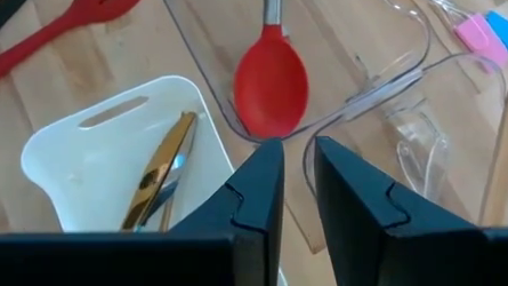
1. Cutting a strip off one side of this photo to lose the red spoon at column 271, row 85 but keep the gold utensil at column 160, row 174, which side should I cut, right or left?
right
2. Reading the photo as a north-up map, which of the red spoon at column 271, row 85 or the gold utensil at column 160, row 174 would you reach first when walking in from its northern edge?
the red spoon
3. Were the photo reflected across its horizontal midline, where would the gold utensil at column 160, row 174 end up, left or right?
left
